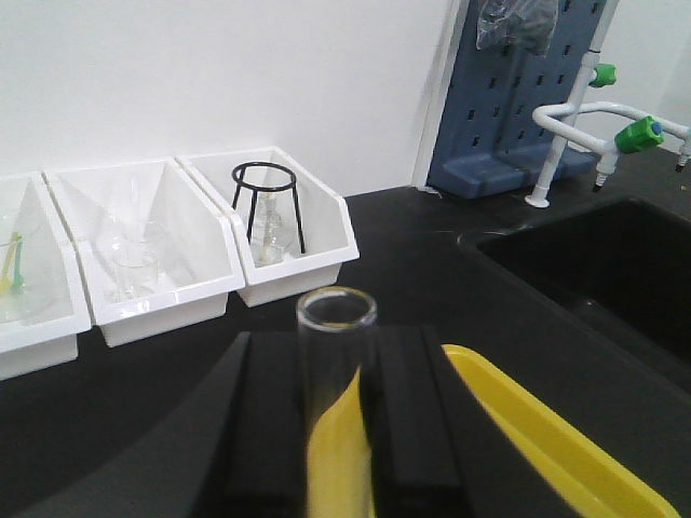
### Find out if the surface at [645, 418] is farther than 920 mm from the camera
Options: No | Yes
No

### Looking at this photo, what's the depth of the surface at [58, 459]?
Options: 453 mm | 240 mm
453 mm

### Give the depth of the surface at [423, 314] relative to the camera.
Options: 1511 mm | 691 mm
691 mm

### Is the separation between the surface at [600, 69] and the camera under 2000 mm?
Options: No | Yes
Yes

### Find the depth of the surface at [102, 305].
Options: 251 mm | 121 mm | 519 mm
519 mm

